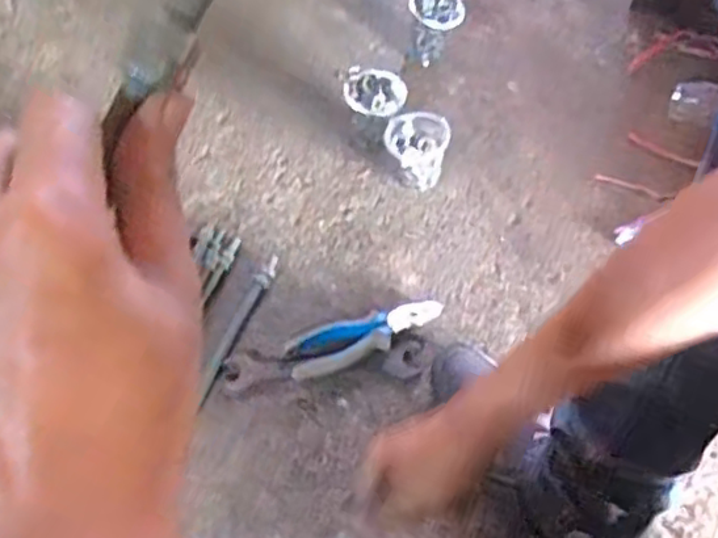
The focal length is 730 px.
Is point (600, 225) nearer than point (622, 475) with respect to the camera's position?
No

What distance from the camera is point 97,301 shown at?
177 mm

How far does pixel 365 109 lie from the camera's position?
87.3 centimetres

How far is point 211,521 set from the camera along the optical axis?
0.69m

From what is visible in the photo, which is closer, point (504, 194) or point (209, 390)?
point (209, 390)

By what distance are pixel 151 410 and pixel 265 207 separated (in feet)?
2.35

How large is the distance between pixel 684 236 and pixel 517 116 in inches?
25.99

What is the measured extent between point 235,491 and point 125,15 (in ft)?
2.26

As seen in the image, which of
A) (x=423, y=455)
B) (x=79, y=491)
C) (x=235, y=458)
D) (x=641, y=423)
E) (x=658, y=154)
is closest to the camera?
(x=79, y=491)

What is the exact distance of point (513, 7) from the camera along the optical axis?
1.14m

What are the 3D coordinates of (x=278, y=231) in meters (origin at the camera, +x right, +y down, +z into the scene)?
(-0.095, -0.044, 0.874)

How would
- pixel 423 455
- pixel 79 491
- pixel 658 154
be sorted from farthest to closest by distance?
pixel 658 154 → pixel 423 455 → pixel 79 491

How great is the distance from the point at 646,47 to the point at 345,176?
53.0 cm

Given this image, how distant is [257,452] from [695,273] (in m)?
0.48

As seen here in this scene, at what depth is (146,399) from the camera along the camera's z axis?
7.37 inches

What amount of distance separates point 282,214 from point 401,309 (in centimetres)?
19.6

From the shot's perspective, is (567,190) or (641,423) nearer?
(641,423)

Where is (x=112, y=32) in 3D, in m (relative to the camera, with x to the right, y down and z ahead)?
(-0.342, -0.329, 1.025)

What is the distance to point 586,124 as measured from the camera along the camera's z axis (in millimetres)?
1017

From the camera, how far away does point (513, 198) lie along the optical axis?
36.27 inches

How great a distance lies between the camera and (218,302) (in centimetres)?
79.5

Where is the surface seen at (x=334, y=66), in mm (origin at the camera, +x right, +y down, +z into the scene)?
(-35, -285, 1031)

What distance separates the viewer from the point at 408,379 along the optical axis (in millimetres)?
783
